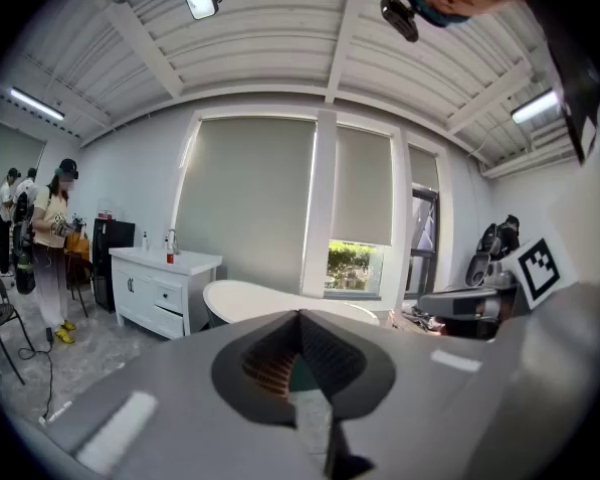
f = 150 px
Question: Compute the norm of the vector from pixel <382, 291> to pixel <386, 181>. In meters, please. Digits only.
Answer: 1.29

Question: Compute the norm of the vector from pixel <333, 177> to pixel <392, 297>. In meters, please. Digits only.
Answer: 1.40

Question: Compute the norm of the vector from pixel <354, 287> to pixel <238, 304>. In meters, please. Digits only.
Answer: 1.31

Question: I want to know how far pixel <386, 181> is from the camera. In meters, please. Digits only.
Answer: 1.56

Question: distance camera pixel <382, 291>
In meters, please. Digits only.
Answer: 1.64

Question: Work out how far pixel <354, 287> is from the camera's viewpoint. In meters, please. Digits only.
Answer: 1.74

